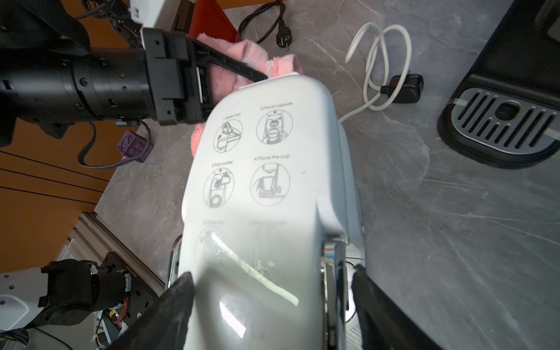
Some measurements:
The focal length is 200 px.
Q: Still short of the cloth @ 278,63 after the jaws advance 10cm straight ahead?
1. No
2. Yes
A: 2
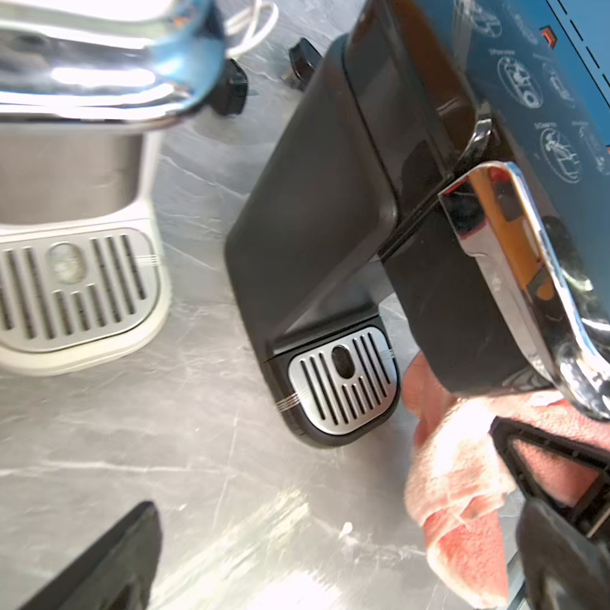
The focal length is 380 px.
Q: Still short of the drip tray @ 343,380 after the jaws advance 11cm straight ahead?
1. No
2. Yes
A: 2
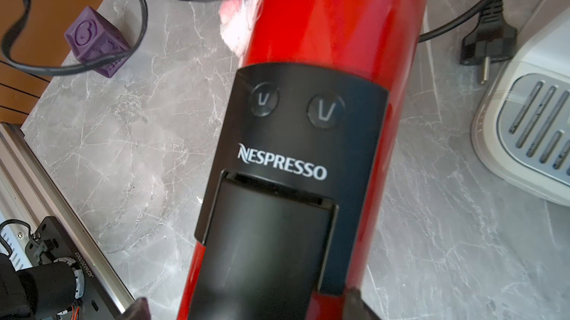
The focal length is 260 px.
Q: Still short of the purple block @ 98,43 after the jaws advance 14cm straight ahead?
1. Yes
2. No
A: 1
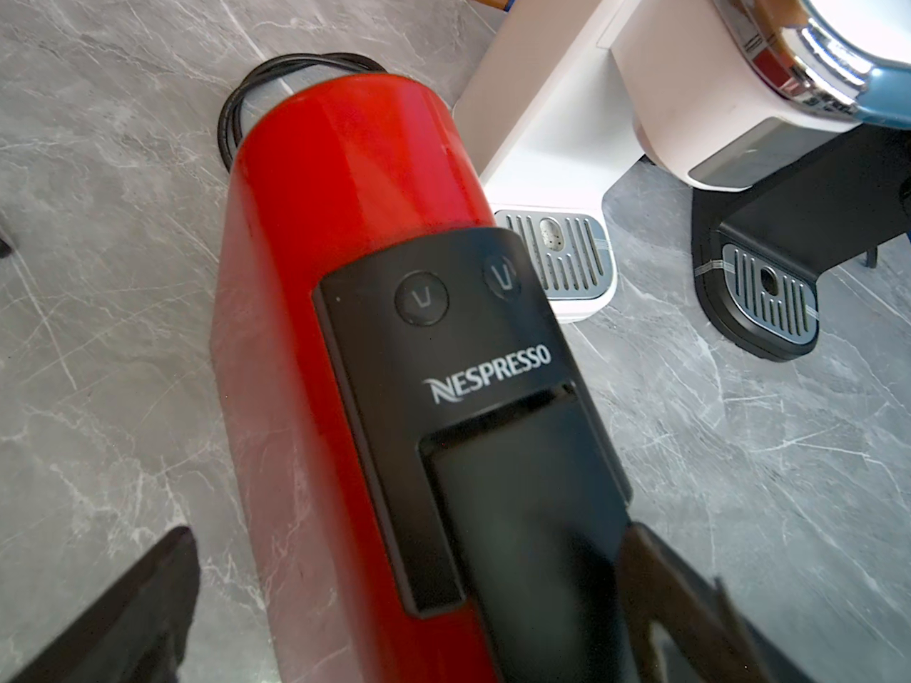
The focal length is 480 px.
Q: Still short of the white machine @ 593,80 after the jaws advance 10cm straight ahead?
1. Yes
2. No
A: 1
